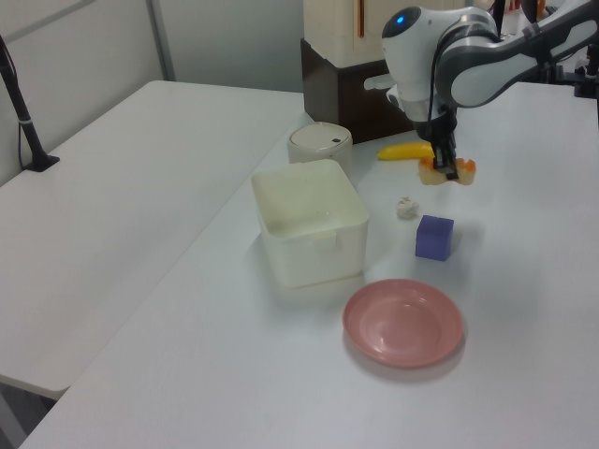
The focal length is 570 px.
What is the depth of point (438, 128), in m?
1.02
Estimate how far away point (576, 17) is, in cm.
78.3
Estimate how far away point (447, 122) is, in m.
1.02
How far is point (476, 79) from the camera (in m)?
0.83
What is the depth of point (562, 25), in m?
0.79
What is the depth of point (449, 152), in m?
1.08
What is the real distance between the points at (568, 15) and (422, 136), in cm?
32.6
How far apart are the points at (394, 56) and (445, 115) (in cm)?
16.0
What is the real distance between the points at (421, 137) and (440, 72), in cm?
21.0
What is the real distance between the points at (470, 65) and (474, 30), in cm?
7.9
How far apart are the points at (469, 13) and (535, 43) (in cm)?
14.2
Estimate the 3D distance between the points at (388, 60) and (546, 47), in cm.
24.2
